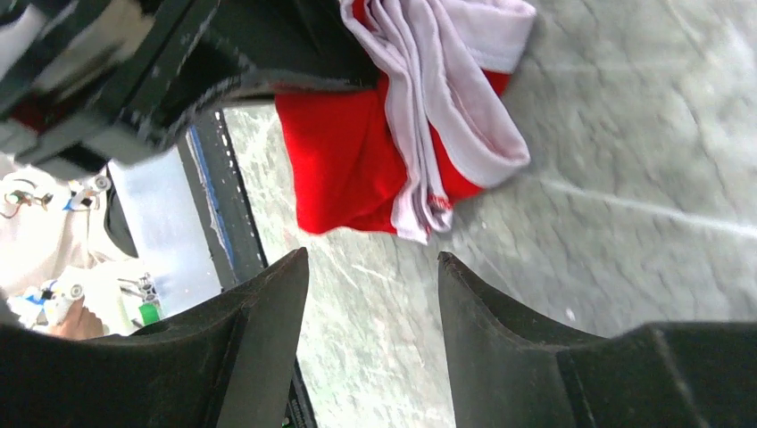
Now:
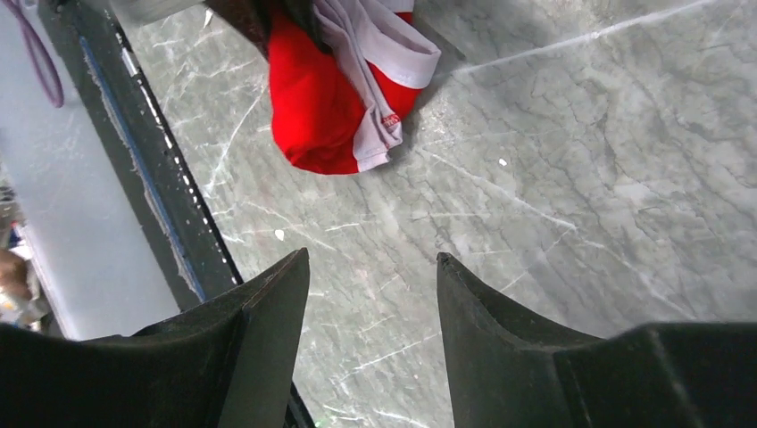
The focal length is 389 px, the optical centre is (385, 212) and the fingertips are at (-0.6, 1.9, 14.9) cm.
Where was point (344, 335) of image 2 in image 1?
[351, 362]
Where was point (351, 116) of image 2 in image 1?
[389, 180]
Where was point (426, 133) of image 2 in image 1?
[486, 232]
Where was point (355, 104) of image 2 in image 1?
[395, 170]
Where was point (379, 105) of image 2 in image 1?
[430, 183]
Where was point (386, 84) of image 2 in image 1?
[446, 165]
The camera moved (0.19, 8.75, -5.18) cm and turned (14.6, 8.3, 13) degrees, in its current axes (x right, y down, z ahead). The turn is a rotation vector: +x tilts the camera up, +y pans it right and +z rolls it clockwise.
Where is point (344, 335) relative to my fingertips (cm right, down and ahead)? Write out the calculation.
Match in image 1: (351, 362)
Lens distortion: small
With the camera's turn undone = (351, 362) rotated by (-14.6, -8.3, -13) degrees = (337, 507)
Disparity in y = 507 − 335 = 172 px
Pixels from centre = 507 − 212 = 295 px
Depth = (focal length × move down − pixels from centre × move ahead) ÷ disparity = (389 × 8.75 − 295 × (-5.18)) ÷ 172 = (3403.75 − (-1528.1)) ÷ 172 = 4931.85 ÷ 172 = 28.7 cm
Right of the camera = (x − centre x) × depth ÷ focal length = (344 − 385) × 28.7 ÷ 389 = -3.0 cm
Down from the camera = (y − centre y) × depth ÷ focal length = (335 − 212) × 28.7 ÷ 389 = 9.1 cm
From the fingertips = (right, down, depth) − fingertips = (-3.0, 9.1, 28.7) − (-0.6, 1.9, 14.9) = (-2.4, 7.2, 13.8) cm
Would the fingertips close on that exact spot? no
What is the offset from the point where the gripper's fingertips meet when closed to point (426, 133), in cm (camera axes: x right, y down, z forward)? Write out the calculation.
Match in image 1: (486, 232)
Lens distortion: small
With the camera's turn undone = (486, 232) rotated by (-14.6, -8.3, -13) degrees = (444, 315)
Disparity in y = 315 − 133 = 182 px
Pixels from centre = 315 − 212 = 103 px
Depth = (focal length × move down − pixels from centre × move ahead) ÷ disparity = (389 × 8.75 − 103 × (-5.18)) ÷ 182 = (3403.75 − (-533.54)) ÷ 182 = 3937.29 ÷ 182 = 21.6 cm
Right of the camera = (x − centre x) × depth ÷ focal length = (426 − 385) × 21.6 ÷ 389 = 2.3 cm
Down from the camera = (y − centre y) × depth ÷ focal length = (133 − 212) × 21.6 ÷ 389 = -4.4 cm
From the fingertips = (right, down, depth) − fingertips = (2.3, -4.4, 21.6) − (-0.6, 1.9, 14.9) = (2.9, -6.3, 6.7) cm
Would the fingertips close on that exact spot? no
